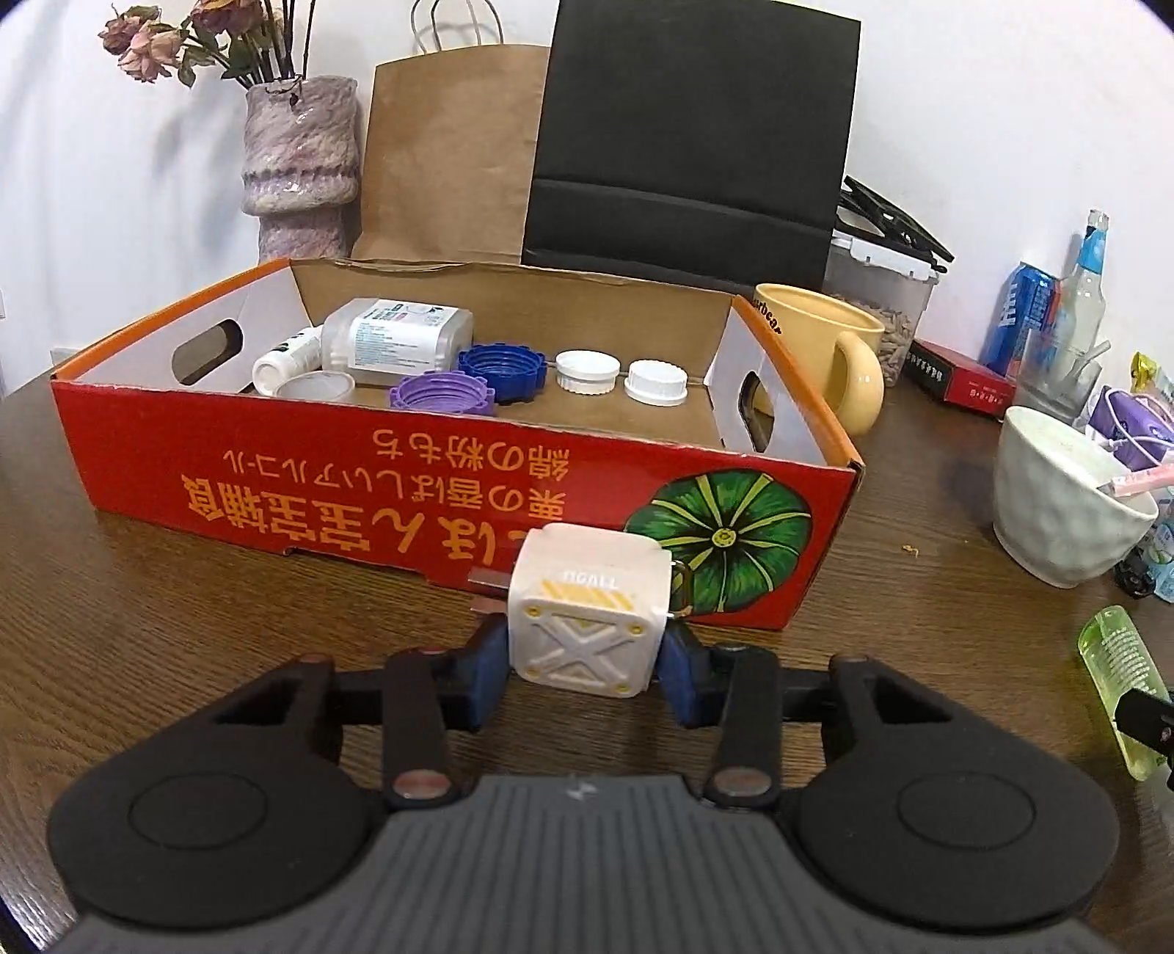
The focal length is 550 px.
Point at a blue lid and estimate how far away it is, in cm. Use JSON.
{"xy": [515, 372], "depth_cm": 30.1}
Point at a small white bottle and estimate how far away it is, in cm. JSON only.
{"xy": [376, 339], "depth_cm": 29.0}
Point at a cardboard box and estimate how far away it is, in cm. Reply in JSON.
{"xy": [434, 494], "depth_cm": 16.3}
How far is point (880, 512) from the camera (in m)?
0.265
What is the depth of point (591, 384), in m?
0.329
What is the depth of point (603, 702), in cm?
15.6
